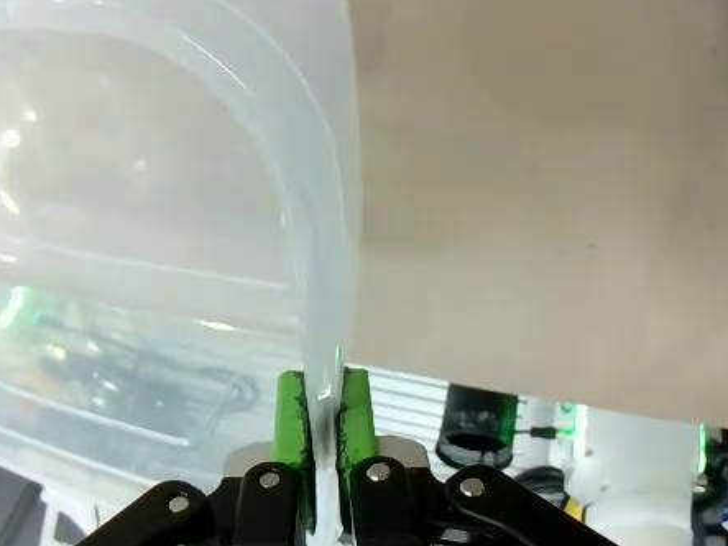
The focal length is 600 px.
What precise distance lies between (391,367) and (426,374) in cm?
2.6

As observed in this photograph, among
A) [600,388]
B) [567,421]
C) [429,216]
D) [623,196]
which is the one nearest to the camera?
[623,196]

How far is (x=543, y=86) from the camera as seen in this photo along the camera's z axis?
260mm

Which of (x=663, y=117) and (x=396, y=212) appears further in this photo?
(x=396, y=212)

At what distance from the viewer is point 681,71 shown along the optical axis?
9.30 inches

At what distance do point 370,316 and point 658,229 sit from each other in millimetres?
191

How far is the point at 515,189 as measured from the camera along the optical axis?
304 millimetres

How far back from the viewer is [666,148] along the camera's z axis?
0.265 metres

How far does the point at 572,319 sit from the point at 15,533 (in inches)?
129.41

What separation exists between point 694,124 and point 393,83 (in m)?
0.149

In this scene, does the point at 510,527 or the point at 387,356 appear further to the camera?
the point at 387,356

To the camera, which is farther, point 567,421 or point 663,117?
point 567,421

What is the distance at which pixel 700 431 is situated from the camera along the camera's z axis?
525 millimetres

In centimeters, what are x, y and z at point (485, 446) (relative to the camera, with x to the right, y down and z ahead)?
(12.6, 17.5, 58.2)

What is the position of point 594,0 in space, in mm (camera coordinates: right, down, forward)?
(101, -116, 226)

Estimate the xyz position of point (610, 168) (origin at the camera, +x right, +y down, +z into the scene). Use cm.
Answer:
(12.5, -5.2, 28.1)

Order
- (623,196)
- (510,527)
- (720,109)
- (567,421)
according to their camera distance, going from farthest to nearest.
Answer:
(567,421)
(623,196)
(720,109)
(510,527)

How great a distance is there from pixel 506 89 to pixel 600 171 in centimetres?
6.5

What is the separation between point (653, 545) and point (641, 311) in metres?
0.240

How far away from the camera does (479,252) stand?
33.8 cm

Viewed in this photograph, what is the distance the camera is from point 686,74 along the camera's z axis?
23.7 centimetres

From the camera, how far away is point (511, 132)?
0.280 meters

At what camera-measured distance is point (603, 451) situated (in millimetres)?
520
